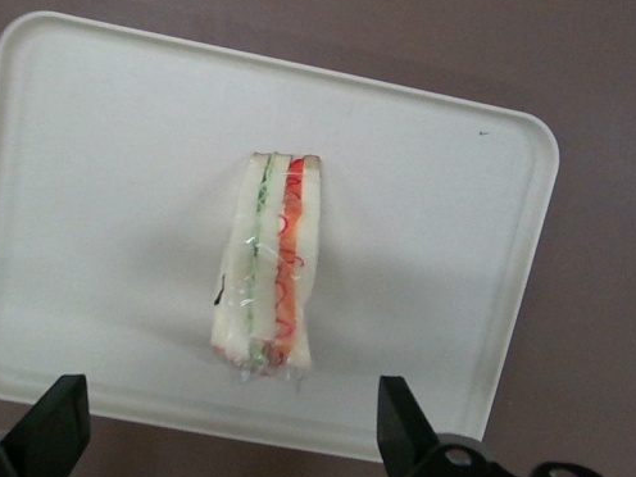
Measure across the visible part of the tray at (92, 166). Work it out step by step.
True span ≈ 26.6 cm
Edges: (207, 434), (286, 61)
Apparent span = sqrt((286 - 207)^2 + (434 - 61)^2) = 381 px
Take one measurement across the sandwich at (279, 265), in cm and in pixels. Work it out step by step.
True span ≈ 6.1 cm
Edges: (220, 262), (315, 268)
Apparent span = sqrt((315 - 220)^2 + (268 - 262)^2) = 95 px
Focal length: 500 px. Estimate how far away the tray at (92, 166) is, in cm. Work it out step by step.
Depth = focal length * true span / apparent span = 500 * 26.6 / 381 = 34.9 cm
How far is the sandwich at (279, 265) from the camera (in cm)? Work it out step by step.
Depth = focal length * true span / apparent span = 500 * 6.1 / 95 = 32.1 cm
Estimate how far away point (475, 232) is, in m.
0.34
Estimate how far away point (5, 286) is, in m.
0.34
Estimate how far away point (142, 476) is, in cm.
36.5
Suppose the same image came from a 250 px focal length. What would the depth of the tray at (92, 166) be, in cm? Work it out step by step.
Depth = focal length * true span / apparent span = 250 * 26.6 / 381 = 17.5 cm
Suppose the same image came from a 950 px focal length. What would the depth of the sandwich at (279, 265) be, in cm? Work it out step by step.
Depth = focal length * true span / apparent span = 950 * 6.1 / 95 = 61.0 cm
